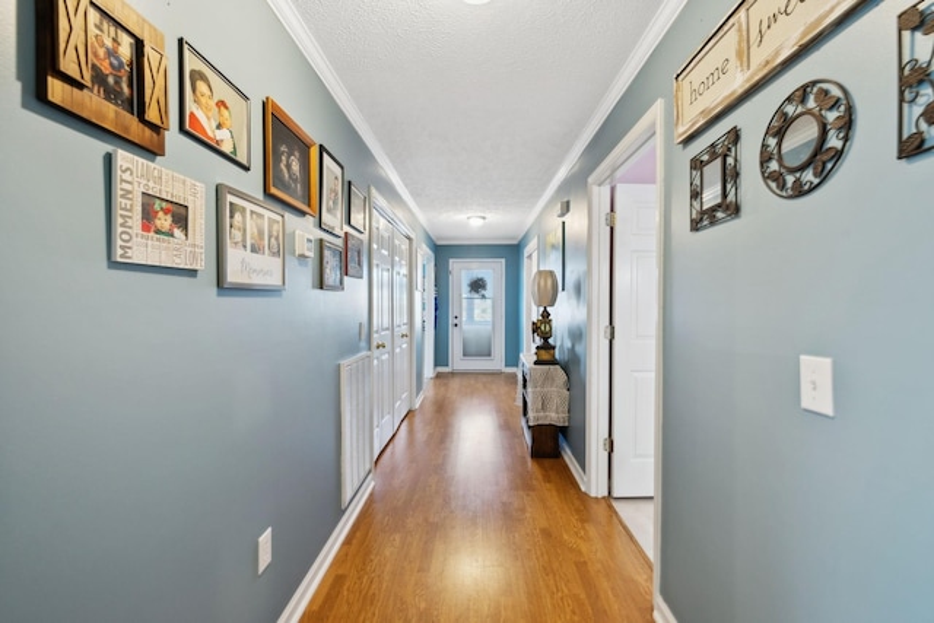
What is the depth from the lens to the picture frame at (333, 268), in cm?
195.5
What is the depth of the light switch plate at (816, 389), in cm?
84.5
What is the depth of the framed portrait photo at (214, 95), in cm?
108.1
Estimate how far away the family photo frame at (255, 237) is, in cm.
123.6
